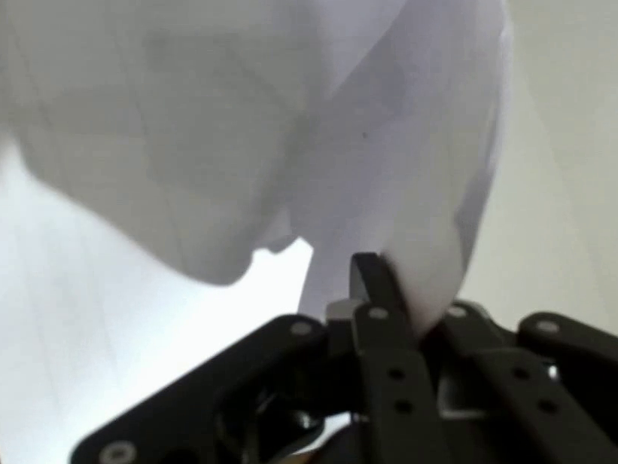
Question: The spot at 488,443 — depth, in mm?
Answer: 90mm.

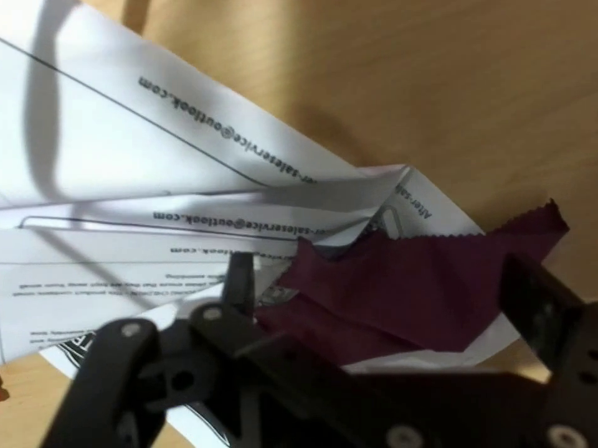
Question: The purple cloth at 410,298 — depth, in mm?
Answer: 220mm.

